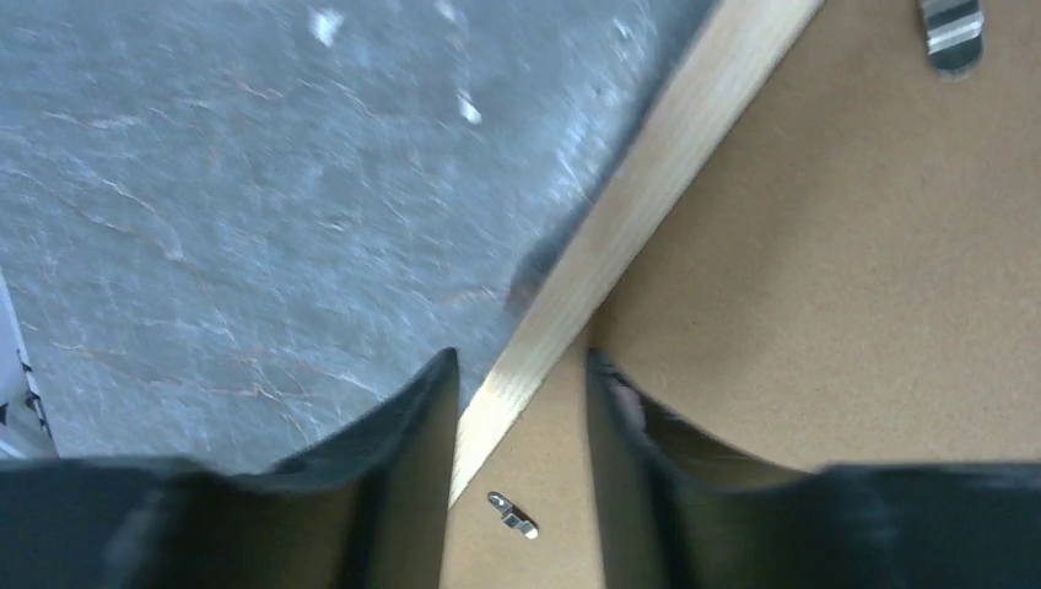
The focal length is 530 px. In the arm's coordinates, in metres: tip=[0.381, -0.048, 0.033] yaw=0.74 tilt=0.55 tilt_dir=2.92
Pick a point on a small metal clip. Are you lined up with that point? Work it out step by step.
Small metal clip: pixel (514, 520)
Spot straight below the gripper: (538, 338)
Gap right in the picture ≈ -0.013 m
Gap up in the picture ≈ -0.093 m
Picture right, in the arm's axes = (cos(yaw), sin(yaw)) = (cos(0.74), sin(0.74)) = (0.738, 0.674)
Picture up, in the arm's axes = (-sin(yaw), cos(yaw)) = (-0.674, 0.738)
Move = gap right × picture right + gap up × picture up = -0.013 × (0.738, 0.674) + (-0.093) × (-0.674, 0.738) = (0.053, -0.077) m
New position = tip + move = (0.381, -0.048) + (0.053, -0.077) = (0.434, -0.125) m
Length of the move = √(0.053² + (-0.077)²) = 0.093 m
Lined up (within 0.02 m)? 0.093 ≥ 0.02, so no
